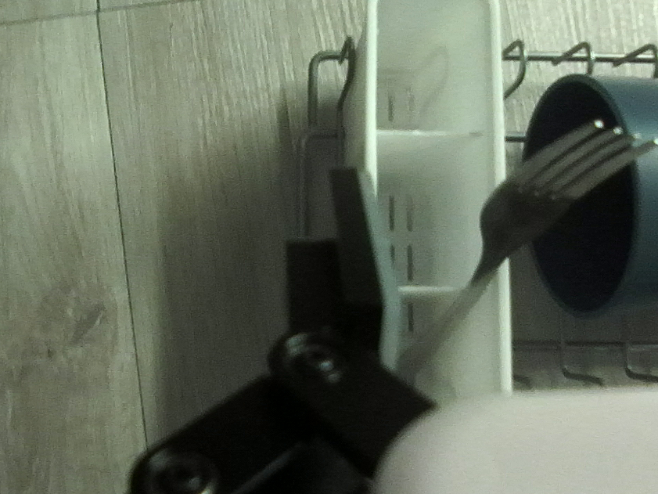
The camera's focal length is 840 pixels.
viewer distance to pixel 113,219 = 0.373 m
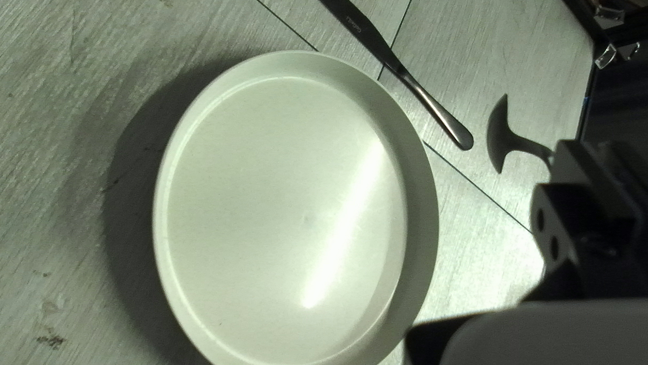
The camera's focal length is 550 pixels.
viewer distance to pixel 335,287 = 0.447 m
